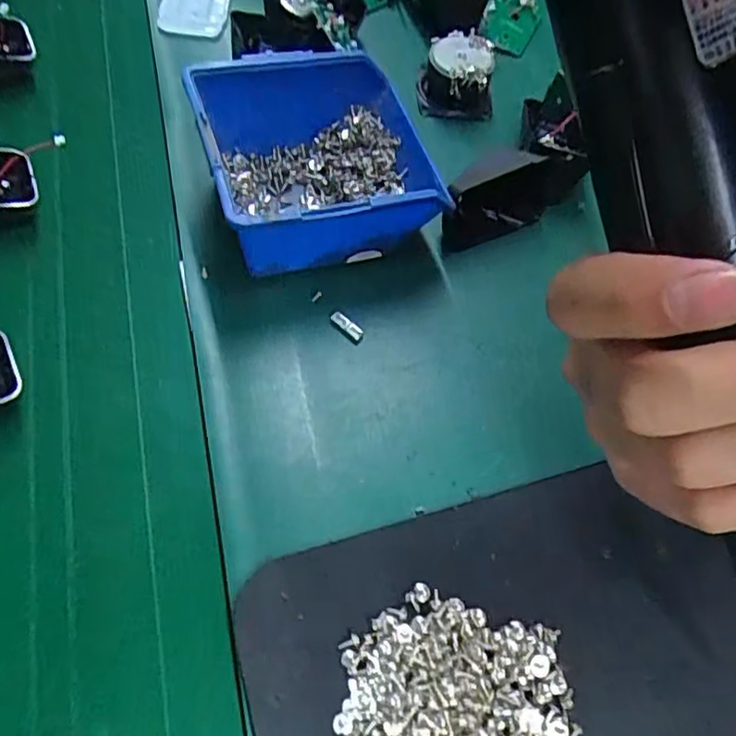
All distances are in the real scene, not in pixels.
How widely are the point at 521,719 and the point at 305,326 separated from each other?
8.13 inches

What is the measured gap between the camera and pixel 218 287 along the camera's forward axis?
1.113 feet

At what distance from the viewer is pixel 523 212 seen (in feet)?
1.277

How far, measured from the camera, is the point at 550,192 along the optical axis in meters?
0.382

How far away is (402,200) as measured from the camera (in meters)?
0.306

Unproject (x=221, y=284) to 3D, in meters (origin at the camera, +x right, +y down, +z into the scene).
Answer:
(-0.079, -0.045, 0.340)

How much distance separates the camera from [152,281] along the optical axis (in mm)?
350

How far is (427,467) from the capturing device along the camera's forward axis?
31.0cm

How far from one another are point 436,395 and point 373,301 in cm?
6.4

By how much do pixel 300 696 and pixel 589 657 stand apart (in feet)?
0.402

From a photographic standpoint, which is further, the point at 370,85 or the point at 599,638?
the point at 370,85

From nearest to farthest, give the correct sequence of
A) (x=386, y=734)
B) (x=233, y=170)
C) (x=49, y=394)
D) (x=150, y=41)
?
1. (x=386, y=734)
2. (x=49, y=394)
3. (x=233, y=170)
4. (x=150, y=41)

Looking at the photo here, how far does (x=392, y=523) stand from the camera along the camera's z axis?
293mm

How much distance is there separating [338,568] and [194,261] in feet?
0.582

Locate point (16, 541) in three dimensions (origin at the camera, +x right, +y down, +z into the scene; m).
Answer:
(-0.162, 0.080, 0.292)

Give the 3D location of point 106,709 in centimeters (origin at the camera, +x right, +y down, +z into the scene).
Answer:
(-10.6, 13.9, 25.7)

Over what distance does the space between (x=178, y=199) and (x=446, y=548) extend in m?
0.239

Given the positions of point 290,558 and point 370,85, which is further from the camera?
point 370,85

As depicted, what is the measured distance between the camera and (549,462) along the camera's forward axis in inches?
12.32

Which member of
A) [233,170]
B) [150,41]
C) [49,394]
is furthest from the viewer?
[150,41]

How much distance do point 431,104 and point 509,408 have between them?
22.1 cm

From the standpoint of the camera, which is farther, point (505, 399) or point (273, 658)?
point (505, 399)

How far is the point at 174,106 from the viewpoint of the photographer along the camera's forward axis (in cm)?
38.2
